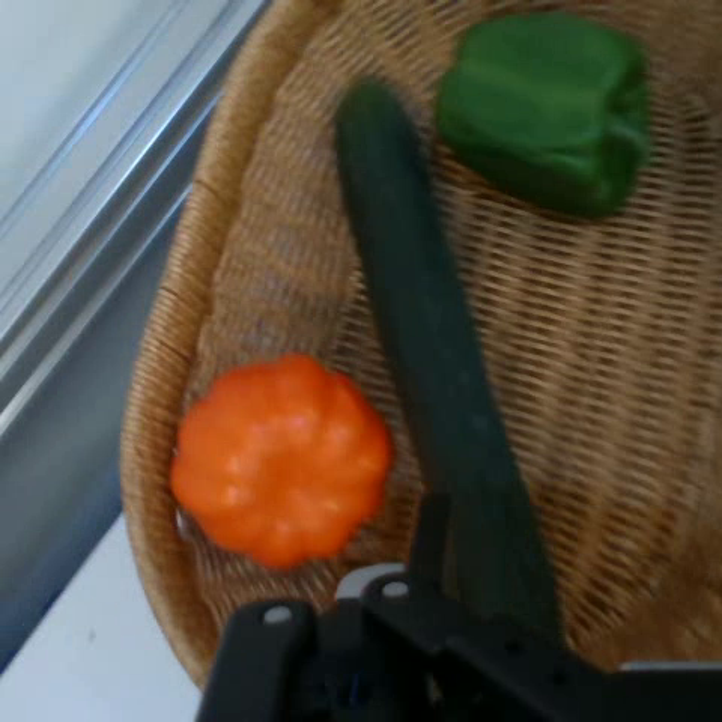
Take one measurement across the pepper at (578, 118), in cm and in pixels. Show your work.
True size ≈ 8.6 cm
Edge pixels: (450, 67), (650, 147)
Apparent size = √((650 - 450)² + (147 - 67)²) = 215 px
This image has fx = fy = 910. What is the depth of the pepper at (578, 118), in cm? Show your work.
Distance = focal length × true size / apparent size = 910 × 8.6 / 215 = 36.4 cm
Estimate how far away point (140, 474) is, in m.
0.344
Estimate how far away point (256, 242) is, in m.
0.395
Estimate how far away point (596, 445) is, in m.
0.375
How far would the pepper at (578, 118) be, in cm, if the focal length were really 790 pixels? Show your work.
Distance = focal length × true size / apparent size = 790 × 8.6 / 215 = 31.6 cm
